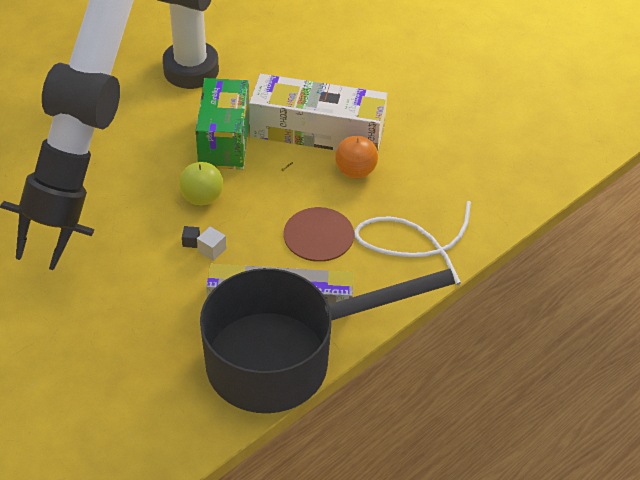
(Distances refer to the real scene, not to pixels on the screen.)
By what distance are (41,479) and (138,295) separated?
1.010ft

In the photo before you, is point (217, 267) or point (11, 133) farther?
point (11, 133)

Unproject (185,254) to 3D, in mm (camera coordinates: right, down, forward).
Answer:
(-195, 21, 1743)

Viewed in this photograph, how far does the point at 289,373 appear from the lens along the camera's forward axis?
150.5 cm

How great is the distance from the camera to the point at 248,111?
1.896 metres

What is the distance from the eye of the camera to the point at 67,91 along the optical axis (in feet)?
4.967

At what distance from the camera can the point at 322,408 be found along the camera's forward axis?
8.597 feet

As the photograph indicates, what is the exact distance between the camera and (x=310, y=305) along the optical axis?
1620mm

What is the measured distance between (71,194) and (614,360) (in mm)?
1562

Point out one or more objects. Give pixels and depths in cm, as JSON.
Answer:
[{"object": "box", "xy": [223, 123], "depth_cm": 181.1}, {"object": "cube", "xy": [211, 243], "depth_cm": 171.9}]

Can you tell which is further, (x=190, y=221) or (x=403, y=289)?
(x=190, y=221)

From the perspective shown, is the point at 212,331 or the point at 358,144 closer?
the point at 212,331

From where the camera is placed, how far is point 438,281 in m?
1.566

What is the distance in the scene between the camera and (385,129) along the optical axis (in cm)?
192.5

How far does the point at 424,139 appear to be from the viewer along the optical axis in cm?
191.2

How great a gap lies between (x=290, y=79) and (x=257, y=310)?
418 millimetres

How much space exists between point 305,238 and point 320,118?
7.99 inches

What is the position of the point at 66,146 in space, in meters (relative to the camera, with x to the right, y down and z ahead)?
(-0.325, -0.120, 1.541)
